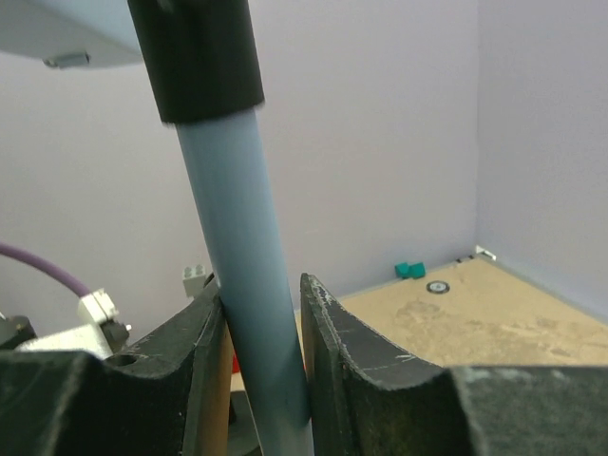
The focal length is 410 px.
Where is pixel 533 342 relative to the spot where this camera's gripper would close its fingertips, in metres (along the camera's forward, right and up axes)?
(0.445, 0.331, -0.131)

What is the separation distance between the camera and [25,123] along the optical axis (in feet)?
1.880

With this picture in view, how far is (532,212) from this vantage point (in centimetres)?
74.2

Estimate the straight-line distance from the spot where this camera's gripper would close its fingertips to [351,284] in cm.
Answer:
70.5

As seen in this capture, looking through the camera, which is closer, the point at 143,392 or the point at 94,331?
the point at 143,392

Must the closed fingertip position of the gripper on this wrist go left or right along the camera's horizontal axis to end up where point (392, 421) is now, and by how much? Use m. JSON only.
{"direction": "right", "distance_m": 0.023}

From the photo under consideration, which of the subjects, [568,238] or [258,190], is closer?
[258,190]

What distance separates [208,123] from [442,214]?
82.5cm

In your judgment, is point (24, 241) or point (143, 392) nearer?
point (143, 392)

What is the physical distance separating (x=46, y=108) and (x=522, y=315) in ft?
2.550

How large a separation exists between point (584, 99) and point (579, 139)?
0.056m

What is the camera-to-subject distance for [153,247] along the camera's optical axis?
0.687 m

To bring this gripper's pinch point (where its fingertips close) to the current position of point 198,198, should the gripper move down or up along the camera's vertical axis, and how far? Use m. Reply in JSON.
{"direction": "up", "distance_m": 0.035}

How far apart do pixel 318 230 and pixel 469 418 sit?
2.449 feet

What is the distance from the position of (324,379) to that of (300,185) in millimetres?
664

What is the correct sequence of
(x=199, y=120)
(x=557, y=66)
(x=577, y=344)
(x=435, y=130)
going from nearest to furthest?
(x=199, y=120) → (x=577, y=344) → (x=557, y=66) → (x=435, y=130)

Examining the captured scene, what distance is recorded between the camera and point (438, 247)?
879mm

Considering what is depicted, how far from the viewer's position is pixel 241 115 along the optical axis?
89 millimetres

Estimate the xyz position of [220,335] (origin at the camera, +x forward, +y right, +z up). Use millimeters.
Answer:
(88, -18, -23)

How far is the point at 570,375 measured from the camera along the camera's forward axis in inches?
1.36

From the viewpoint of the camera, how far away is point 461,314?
0.674 m

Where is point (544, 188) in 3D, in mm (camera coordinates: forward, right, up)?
(706, 394, 65)

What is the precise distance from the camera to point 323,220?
2.547 feet

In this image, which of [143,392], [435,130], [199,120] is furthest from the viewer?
[435,130]

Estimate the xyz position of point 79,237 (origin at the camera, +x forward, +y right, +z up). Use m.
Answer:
(0.643, -0.366, -0.016)

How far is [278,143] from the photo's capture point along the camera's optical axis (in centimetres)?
70.6

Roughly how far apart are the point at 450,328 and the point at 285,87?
46.2cm
